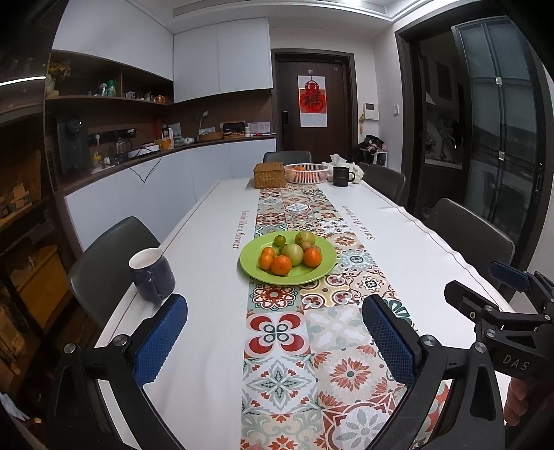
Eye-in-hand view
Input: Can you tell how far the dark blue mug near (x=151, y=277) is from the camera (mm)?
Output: ~346 mm
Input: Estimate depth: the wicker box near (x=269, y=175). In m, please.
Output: ~1.039 m
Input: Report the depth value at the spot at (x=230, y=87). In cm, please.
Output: ~166.0 cm
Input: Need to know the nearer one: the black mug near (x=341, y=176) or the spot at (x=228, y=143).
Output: the black mug near (x=341, y=176)
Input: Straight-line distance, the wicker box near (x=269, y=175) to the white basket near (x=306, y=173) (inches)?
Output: ~7.6 in
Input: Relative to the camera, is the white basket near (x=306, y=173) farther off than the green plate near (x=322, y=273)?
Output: yes
